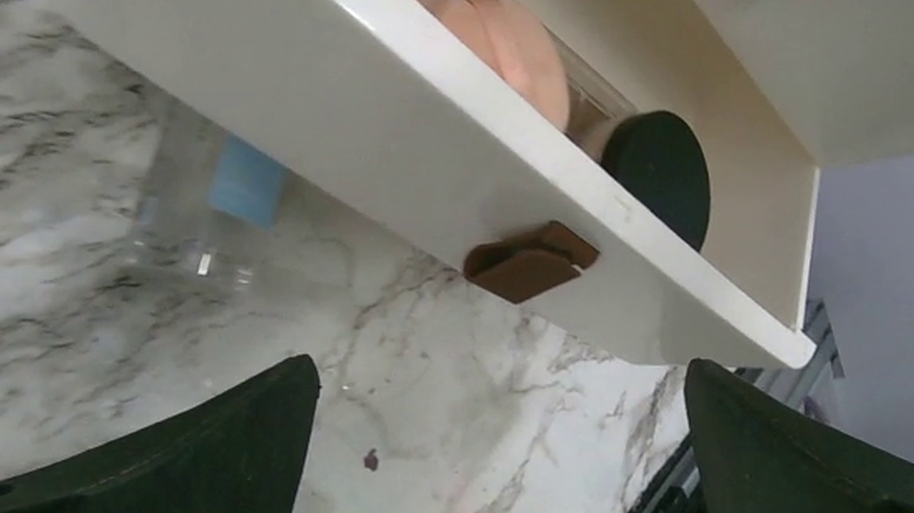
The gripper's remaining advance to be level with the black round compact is 106 millimeters.
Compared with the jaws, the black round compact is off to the right.
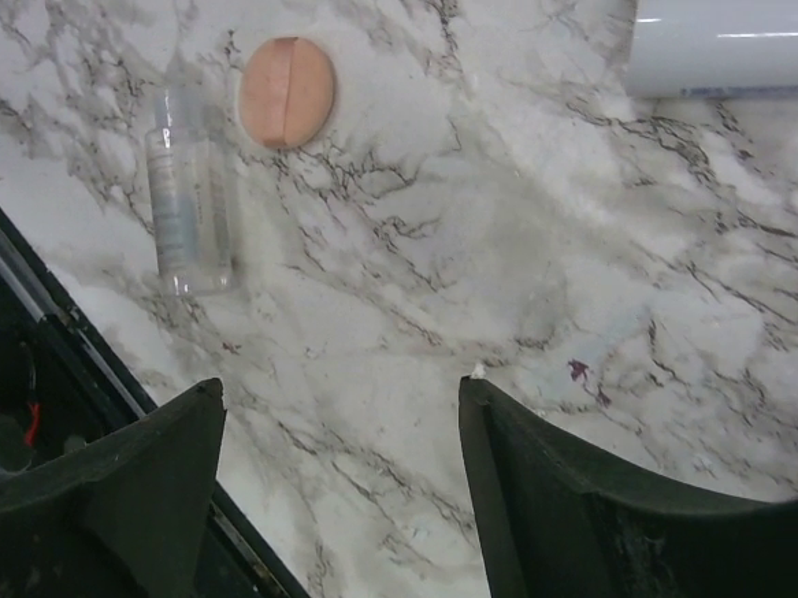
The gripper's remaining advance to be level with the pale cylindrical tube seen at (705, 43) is 107 millimeters.
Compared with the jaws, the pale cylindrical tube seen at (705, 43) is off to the right.
